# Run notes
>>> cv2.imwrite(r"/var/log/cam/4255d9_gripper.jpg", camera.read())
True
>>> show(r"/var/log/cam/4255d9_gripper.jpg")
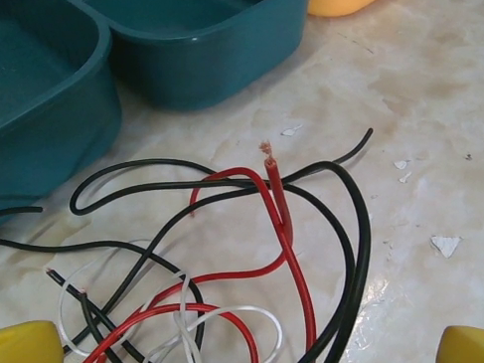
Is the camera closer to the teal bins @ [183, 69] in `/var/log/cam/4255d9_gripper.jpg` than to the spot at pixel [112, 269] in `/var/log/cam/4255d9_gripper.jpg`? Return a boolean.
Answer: False
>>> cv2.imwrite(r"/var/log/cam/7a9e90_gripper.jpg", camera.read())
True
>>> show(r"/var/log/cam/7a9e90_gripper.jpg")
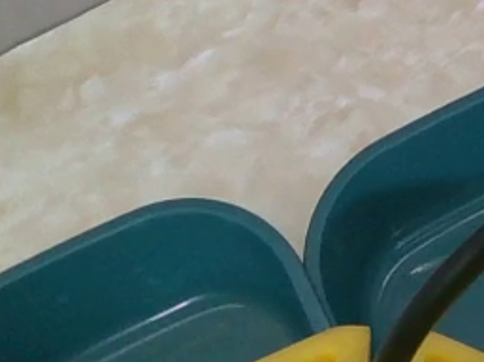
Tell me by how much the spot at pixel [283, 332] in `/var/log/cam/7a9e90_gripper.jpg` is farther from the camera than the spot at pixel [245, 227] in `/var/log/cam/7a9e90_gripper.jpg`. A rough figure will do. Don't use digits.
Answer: Four centimetres.
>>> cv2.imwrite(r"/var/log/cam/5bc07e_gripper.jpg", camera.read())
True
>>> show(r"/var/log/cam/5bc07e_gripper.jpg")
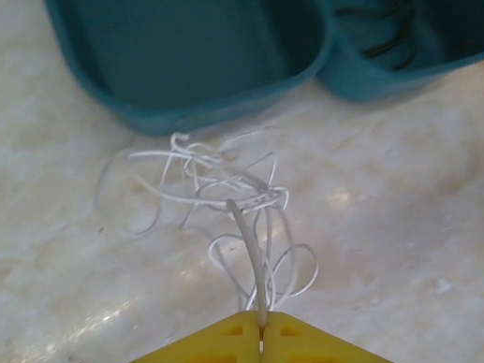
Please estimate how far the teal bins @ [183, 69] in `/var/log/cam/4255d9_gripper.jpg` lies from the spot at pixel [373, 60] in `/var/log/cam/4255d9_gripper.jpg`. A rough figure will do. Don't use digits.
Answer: Sixteen centimetres.
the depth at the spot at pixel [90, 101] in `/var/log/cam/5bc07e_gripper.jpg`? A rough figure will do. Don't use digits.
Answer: Twenty-six centimetres.
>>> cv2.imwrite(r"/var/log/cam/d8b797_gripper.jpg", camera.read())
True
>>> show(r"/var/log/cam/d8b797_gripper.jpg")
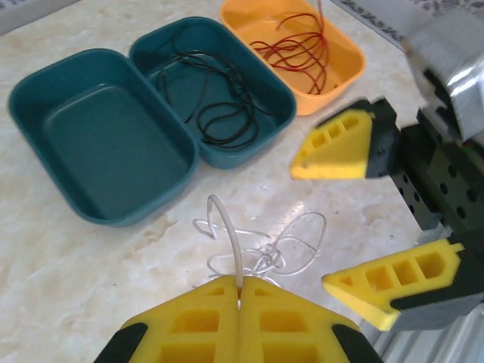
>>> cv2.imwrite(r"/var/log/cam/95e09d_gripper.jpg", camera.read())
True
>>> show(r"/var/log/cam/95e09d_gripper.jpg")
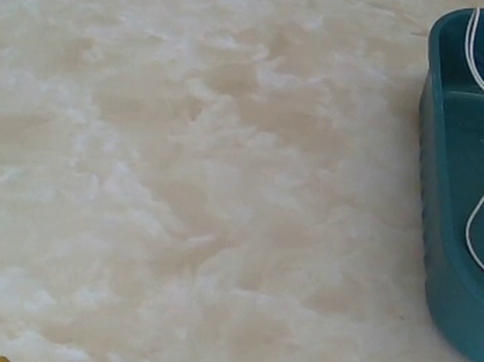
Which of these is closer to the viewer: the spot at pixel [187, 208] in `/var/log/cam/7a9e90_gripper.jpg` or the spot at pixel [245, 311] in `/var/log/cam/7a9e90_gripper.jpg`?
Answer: The spot at pixel [187, 208] in `/var/log/cam/7a9e90_gripper.jpg`.
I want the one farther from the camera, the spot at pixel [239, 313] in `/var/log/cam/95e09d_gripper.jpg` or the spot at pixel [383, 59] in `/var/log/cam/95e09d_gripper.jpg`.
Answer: The spot at pixel [383, 59] in `/var/log/cam/95e09d_gripper.jpg`.
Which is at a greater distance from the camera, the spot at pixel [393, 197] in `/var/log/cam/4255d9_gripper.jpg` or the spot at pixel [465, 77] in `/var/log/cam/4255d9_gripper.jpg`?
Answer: The spot at pixel [465, 77] in `/var/log/cam/4255d9_gripper.jpg`.
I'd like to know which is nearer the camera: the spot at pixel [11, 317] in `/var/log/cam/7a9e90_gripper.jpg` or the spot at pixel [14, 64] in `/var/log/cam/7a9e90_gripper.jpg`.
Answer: The spot at pixel [11, 317] in `/var/log/cam/7a9e90_gripper.jpg`.
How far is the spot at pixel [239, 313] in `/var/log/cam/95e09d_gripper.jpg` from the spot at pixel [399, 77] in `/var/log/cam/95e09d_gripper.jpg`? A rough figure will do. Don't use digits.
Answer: Twenty-three centimetres.
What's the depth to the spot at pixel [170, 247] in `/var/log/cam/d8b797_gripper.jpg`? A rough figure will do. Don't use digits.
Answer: Thirty-nine centimetres.
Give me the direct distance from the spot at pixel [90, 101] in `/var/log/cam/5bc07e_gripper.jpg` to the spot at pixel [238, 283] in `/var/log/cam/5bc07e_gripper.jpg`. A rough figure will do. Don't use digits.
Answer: Sixteen centimetres.
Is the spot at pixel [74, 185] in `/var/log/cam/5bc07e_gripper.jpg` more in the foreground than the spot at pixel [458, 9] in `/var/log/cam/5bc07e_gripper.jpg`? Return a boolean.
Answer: True
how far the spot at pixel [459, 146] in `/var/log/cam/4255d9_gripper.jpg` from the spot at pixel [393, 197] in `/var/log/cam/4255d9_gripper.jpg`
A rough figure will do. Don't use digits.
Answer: Six centimetres.
